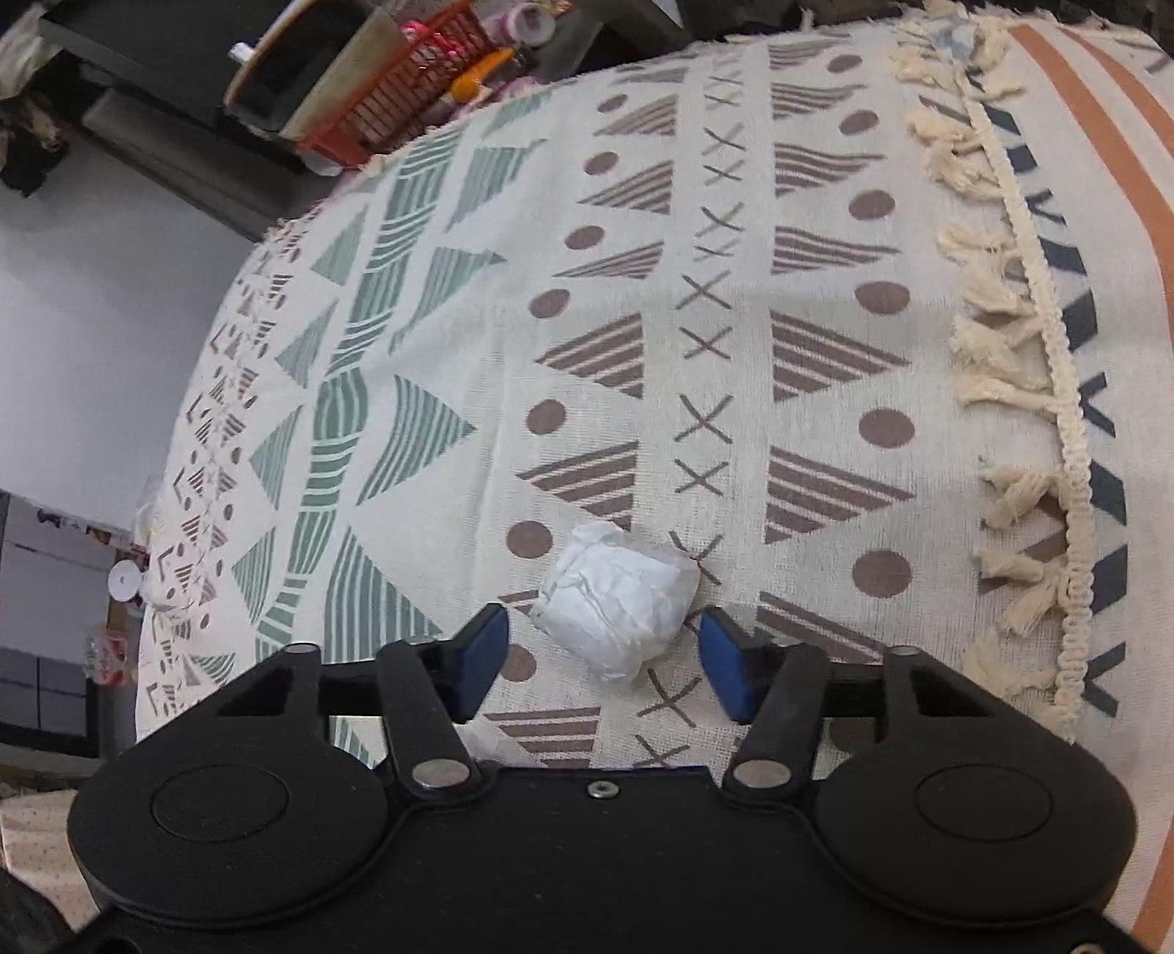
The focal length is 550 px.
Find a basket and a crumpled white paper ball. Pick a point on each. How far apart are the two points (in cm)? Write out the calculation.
Basket: at (396, 87), depth ≈ 34.3 cm
Crumpled white paper ball: at (618, 605), depth ≈ 14.7 cm
Difference in the image plane ≈ 40.2 cm
Depth difference = 34.3 - 14.7 = 19.6 cm
Total distance = sqrt(difference in the image plane^2 + depth difference^2) = sqrt(40.2^2 + 19.6^2) = 44.7 cm
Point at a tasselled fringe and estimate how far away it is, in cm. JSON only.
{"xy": [1065, 367], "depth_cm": 11.7}
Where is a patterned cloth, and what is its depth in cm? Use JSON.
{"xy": [733, 293], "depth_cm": 17.7}
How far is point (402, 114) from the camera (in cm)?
36.3
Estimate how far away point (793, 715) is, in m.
0.069
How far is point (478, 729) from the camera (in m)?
0.185
